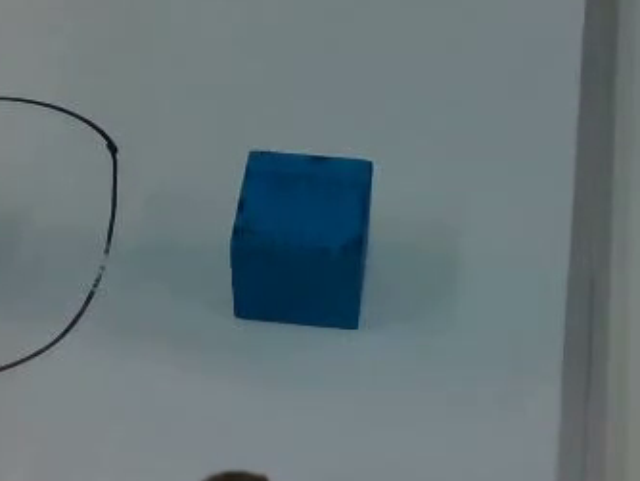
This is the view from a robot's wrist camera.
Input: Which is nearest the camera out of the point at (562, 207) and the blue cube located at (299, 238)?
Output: the blue cube located at (299, 238)
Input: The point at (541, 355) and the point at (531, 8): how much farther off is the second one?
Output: 14.1 centimeters
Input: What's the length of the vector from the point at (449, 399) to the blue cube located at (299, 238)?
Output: 8.6 centimeters
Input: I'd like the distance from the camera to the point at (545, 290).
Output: 48.3 centimeters
